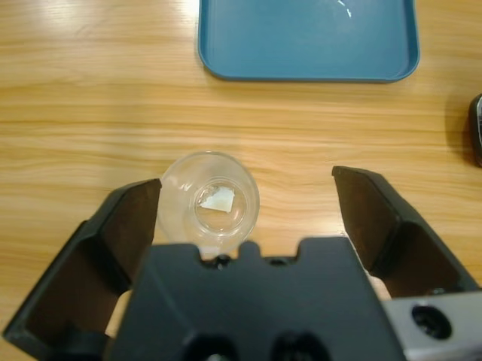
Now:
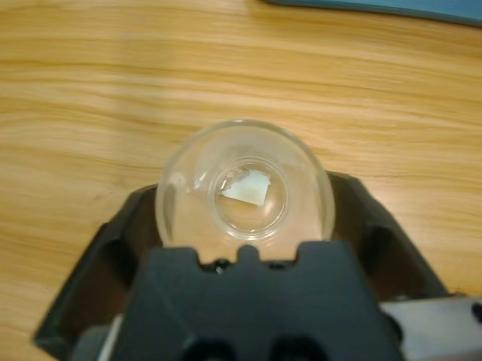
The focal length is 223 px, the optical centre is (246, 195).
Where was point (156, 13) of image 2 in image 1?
[144, 87]
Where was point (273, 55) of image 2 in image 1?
[226, 110]
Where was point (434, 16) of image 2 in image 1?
[329, 78]
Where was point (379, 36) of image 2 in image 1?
[294, 94]
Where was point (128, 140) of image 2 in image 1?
[123, 173]
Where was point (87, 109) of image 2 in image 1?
[92, 153]
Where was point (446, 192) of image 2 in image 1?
hidden
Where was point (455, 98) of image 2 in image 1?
[351, 128]
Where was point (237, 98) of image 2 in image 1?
[203, 139]
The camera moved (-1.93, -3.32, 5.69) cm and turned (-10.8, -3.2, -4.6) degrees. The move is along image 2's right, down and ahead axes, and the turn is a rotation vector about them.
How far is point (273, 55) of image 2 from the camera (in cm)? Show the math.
Match in image 1: (226, 110)
Lens distortion: small
Corrected for the turn = (226, 110) rotated by (10.8, 3.2, 4.6) degrees = (247, 57)
Parallax in x = 247 - 273 = -26 px
Pixels from centre = 247 - 246 = 1 px
Depth = (focal length * move right - pixels from centre * move ahead) / parallax = (223 * (-1.93) - 1 * 5.69) / (-26) = (-430.39 - 5.69) / (-26) = -436.08 / (-26) = 16.8 cm
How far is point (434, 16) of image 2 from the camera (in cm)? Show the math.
Match in image 1: (329, 78)
Lens distortion: too large to triangulate
Estimated depth ≈ 14.9 cm
